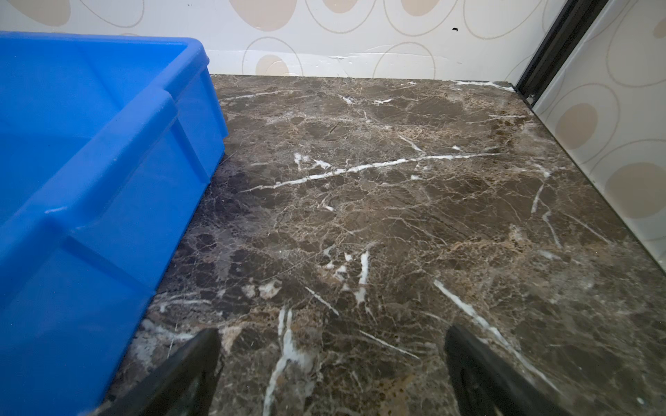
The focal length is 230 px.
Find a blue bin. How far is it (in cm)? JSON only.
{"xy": [114, 129], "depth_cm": 12.2}
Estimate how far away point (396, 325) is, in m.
0.158
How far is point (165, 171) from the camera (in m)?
0.160
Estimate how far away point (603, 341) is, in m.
0.153
